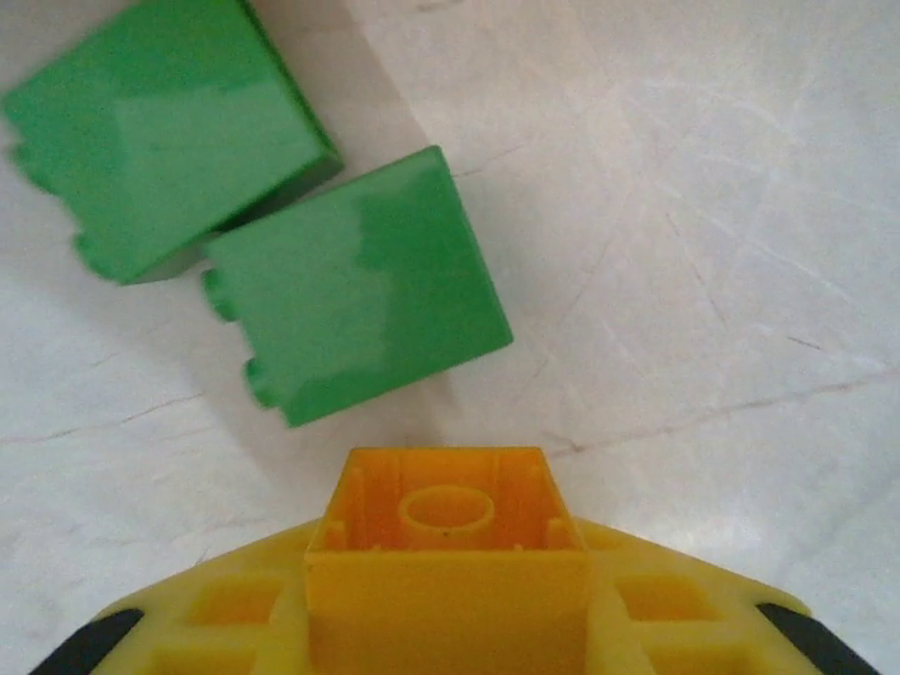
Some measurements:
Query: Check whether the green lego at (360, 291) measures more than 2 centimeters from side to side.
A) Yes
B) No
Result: A)
